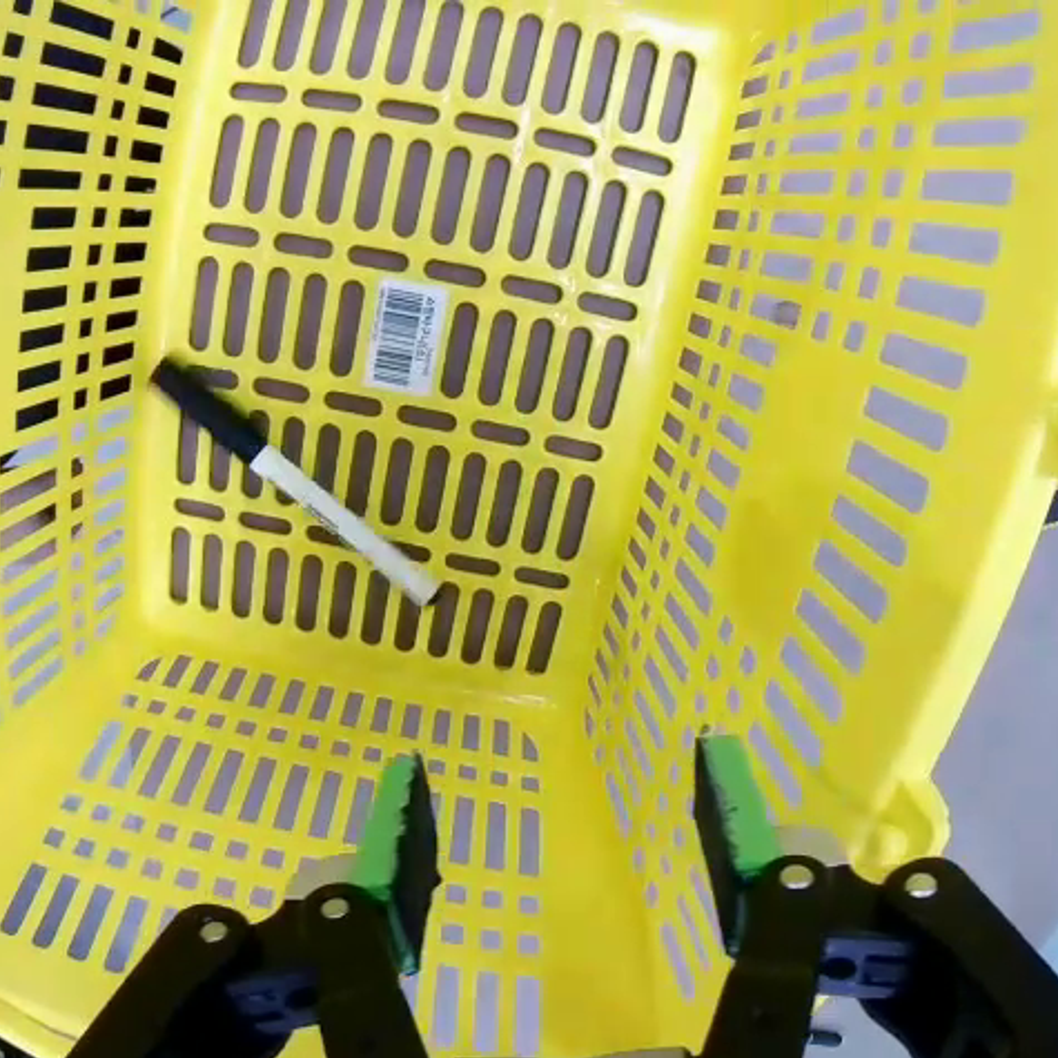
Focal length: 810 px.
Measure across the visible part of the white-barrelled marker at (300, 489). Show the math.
True size ≈ 13.8 cm
Opposite edges: (156, 366), (431, 600)
Size in the image = sqrt((431 - 156)^2 + (600 - 366)^2) = 361 px
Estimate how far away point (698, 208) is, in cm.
26.3
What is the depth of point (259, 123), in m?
0.25
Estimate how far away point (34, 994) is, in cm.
17.1
